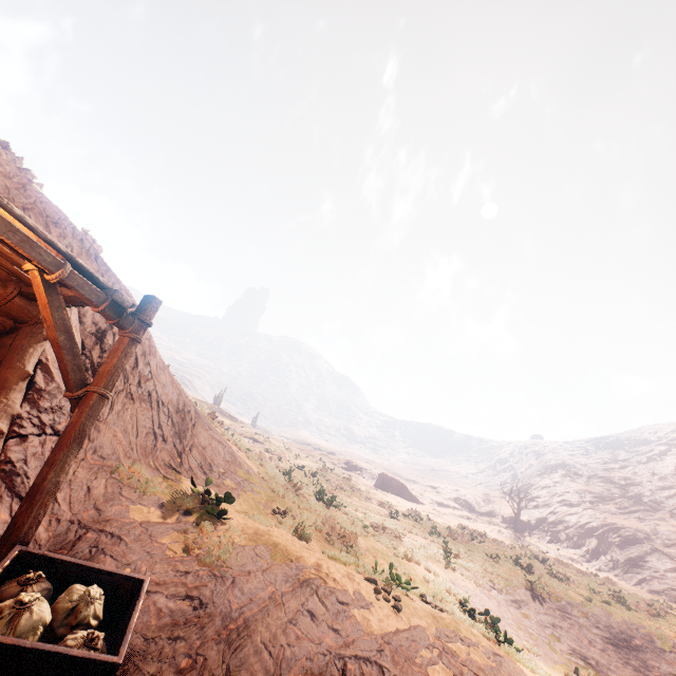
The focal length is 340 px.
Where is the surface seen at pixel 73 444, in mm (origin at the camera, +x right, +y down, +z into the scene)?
(-3477, 1395, 4441)

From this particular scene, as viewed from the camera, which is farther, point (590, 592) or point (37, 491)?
point (590, 592)

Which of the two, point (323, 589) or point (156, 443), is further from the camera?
point (156, 443)

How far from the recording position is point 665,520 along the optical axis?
144ft

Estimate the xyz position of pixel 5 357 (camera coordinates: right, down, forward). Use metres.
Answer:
(-5.26, 0.31, 5.35)

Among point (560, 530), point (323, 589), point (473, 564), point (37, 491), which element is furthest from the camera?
point (560, 530)

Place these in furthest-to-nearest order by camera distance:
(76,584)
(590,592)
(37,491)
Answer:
(590,592) > (37,491) > (76,584)

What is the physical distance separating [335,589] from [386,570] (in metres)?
3.99

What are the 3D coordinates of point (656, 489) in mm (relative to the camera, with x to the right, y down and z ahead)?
(49229, 23431, 52250)

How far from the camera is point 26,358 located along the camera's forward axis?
5.46m

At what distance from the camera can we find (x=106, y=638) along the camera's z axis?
4023 millimetres

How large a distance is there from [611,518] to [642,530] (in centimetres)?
449

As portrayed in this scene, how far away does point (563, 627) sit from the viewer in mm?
13461

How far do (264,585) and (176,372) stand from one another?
82.1 m

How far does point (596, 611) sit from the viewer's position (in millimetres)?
15141

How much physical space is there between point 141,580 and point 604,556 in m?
50.6

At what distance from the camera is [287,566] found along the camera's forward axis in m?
5.66

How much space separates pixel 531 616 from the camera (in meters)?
13.3

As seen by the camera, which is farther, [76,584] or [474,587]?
[474,587]

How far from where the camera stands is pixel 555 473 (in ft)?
205

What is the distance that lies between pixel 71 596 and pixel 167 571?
5.43 feet

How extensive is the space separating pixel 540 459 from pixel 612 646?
67.2 m

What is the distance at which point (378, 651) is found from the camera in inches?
183
